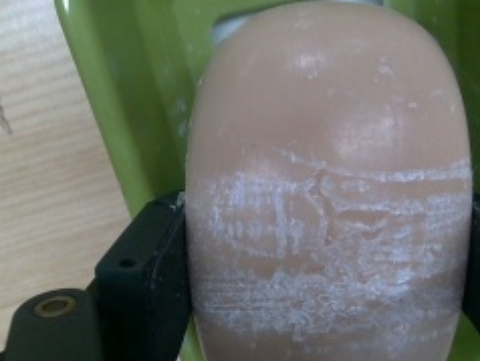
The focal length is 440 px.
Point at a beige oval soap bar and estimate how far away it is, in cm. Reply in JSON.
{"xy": [329, 164], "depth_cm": 6.7}
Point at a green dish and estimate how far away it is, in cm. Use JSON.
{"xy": [142, 19], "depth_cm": 10.6}
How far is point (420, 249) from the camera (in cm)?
7.2
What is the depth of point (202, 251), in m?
0.075
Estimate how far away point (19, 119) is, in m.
0.126
